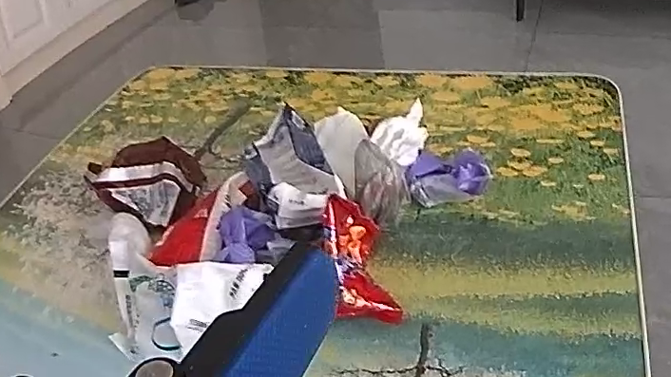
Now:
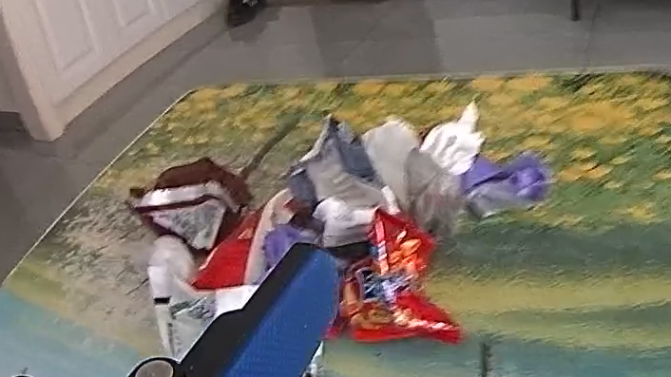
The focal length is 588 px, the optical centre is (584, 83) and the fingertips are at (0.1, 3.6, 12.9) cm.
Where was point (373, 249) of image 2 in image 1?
[324, 232]
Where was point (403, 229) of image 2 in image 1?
[351, 215]
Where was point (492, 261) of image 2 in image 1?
[432, 249]
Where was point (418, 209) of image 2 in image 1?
[365, 197]
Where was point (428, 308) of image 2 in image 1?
[373, 289]
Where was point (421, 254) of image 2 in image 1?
[366, 239]
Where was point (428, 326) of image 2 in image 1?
[373, 306]
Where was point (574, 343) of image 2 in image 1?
[508, 328]
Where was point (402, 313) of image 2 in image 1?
[349, 293]
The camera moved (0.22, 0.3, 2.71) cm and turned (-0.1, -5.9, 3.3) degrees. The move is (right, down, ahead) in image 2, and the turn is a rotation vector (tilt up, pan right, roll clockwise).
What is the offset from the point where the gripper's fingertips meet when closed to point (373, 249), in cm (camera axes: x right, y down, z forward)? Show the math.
Match in image 1: (324, 232)
Lens distortion: too large to triangulate
Depth by eye ≈ 30.6 cm
Right of the camera ≈ -11.9 cm
Down from the camera ≈ 9.3 cm
Offset = (right, down, depth) - fingertips = (-11.9, 9.3, 30.6) - (0.1, 3.6, 12.9) = (-12.0, 5.7, 17.7) cm
Between the fingers? no
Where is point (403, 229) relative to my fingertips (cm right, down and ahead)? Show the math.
Match in image 1: (351, 215)
Lens distortion: too large to triangulate
Depth by eye ≈ 33.3 cm
Right of the camera ≈ -10.9 cm
Down from the camera ≈ 8.7 cm
Offset = (right, down, depth) - fingertips = (-10.9, 8.7, 33.3) - (0.1, 3.6, 12.9) = (-11.0, 5.1, 20.4) cm
Between the fingers? no
